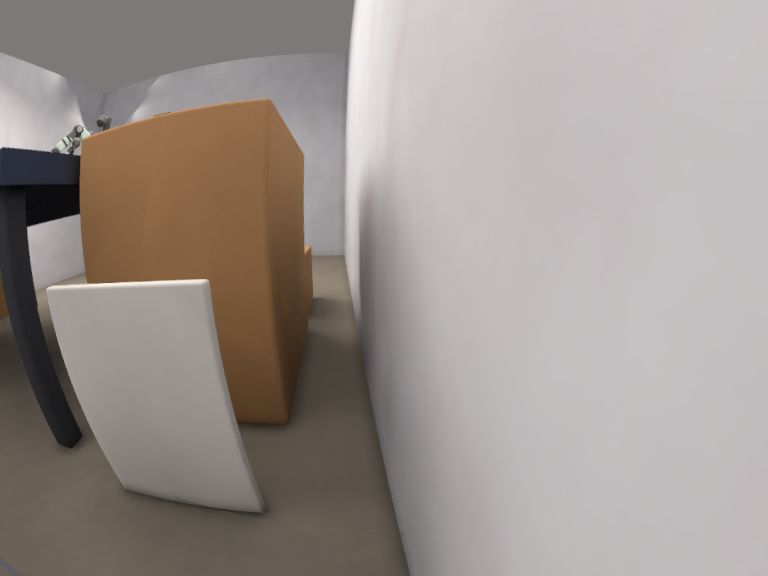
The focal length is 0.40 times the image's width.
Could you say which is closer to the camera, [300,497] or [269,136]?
[300,497]

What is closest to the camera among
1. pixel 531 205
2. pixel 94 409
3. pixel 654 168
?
pixel 654 168

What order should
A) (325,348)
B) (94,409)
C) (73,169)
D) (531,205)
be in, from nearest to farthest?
(531,205), (94,409), (73,169), (325,348)

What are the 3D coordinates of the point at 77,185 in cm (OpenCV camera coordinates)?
(-82.4, -27.5, 50.1)

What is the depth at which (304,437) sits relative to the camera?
68.2 centimetres

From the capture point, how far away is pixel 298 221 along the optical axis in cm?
107.6

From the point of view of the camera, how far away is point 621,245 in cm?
7.2

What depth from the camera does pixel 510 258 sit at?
139 millimetres

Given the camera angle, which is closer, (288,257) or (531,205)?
(531,205)

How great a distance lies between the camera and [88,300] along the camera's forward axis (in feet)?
1.006

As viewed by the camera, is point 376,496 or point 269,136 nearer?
point 376,496

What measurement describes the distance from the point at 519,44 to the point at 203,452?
59.9cm

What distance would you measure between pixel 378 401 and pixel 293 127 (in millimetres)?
3424

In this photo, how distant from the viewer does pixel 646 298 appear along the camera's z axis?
0.064 metres

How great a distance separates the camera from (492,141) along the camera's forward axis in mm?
146

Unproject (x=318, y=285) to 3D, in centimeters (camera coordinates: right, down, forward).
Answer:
(-46.8, -1.8, 217.3)

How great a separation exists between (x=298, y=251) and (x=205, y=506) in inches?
34.02

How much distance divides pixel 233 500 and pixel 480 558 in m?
0.493

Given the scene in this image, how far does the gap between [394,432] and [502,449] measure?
1.209 feet

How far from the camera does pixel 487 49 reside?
13.2 cm

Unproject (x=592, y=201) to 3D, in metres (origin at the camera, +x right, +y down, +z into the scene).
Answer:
(0.069, -0.029, 0.083)

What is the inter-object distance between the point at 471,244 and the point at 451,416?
130 mm

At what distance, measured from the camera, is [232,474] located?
16.19 inches
